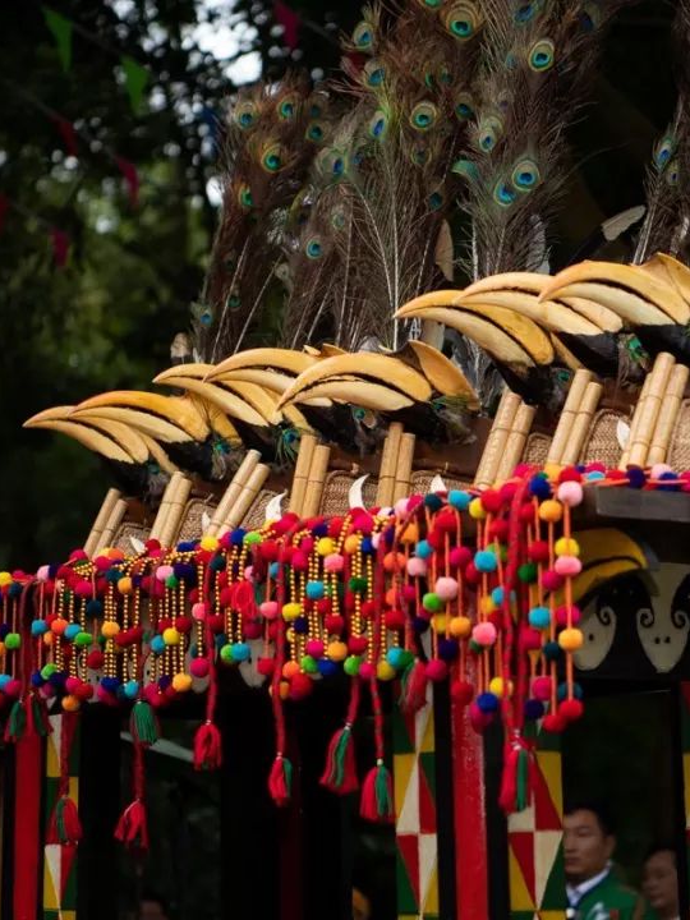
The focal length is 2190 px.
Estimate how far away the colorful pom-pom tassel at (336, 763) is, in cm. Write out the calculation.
Edges: (338, 728), (344, 795)
Actual size ≈ 16.1 cm
Size in pixels = √((344 − 338)² + (795 − 728)²) = 67 px
Depth = focal length × actual size / size in pixels = 2190 × 16.1 / 67 = 526.3 cm
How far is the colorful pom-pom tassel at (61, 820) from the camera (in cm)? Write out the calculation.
Edges: (67, 788), (67, 845)
Actual size ≈ 16.6 cm
Size in pixels = 845 − 788 = 57 px
Depth = focal length × actual size / size in pixels = 2190 × 16.6 / 57 = 637.8 cm
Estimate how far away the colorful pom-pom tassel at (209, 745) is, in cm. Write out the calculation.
Edges: (207, 721), (207, 770)
Actual size ≈ 13.0 cm
Size in pixels = 770 − 721 = 49 px
Depth = focal length × actual size / size in pixels = 2190 × 13.0 / 49 = 581.0 cm
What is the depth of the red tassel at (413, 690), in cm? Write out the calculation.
Edges: (420, 660), (409, 714)
Actual size ≈ 12.9 cm
Size in pixels = √((420 − 409)² + (714 − 660)²) = 55 px
Depth = focal length × actual size / size in pixels = 2190 × 12.9 / 55 = 513.7 cm
